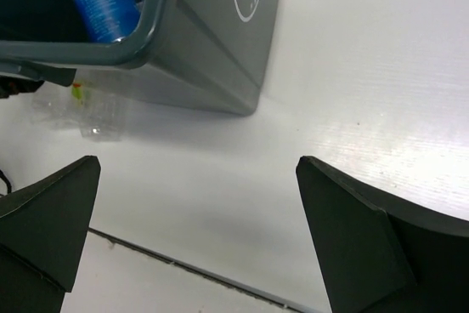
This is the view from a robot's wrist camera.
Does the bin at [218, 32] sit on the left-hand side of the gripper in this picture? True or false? false
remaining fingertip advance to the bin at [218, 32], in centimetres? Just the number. 13.6
